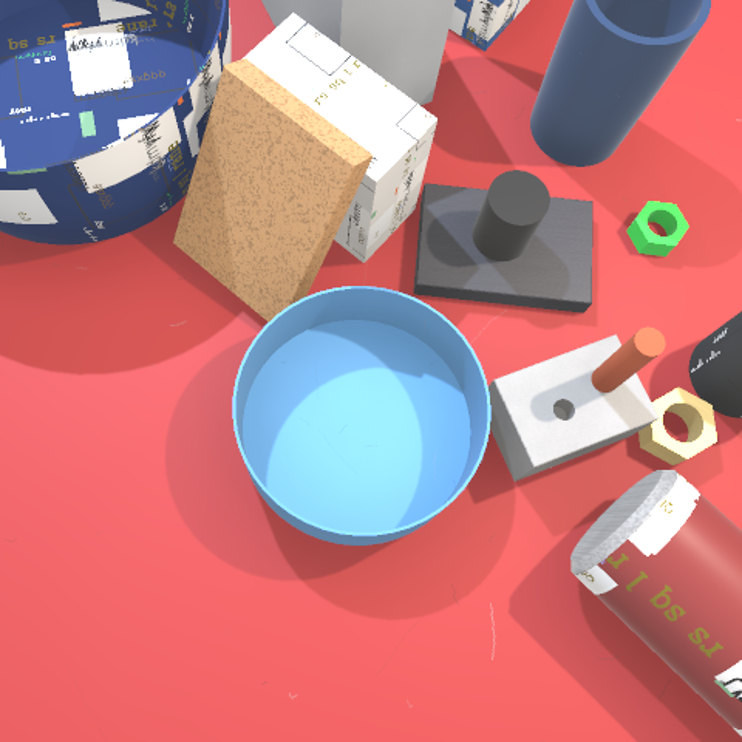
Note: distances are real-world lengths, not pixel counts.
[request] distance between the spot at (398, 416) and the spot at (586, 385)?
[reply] 0.094 meters.
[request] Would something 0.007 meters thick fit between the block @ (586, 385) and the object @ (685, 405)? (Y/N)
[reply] N.
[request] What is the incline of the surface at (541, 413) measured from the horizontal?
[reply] 0 deg.
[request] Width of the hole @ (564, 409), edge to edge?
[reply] 0.010 meters.
